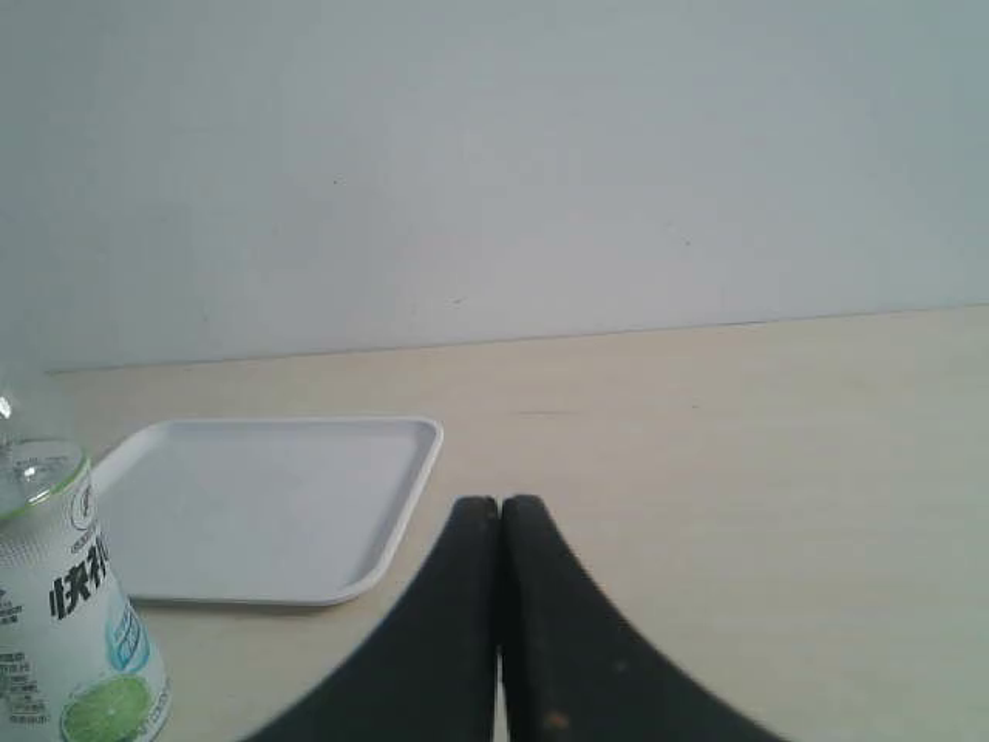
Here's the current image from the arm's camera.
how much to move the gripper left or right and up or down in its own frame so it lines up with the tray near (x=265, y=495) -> Left by 15.2 centimetres; down by 20.5 centimetres
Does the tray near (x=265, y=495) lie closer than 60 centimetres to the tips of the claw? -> Yep
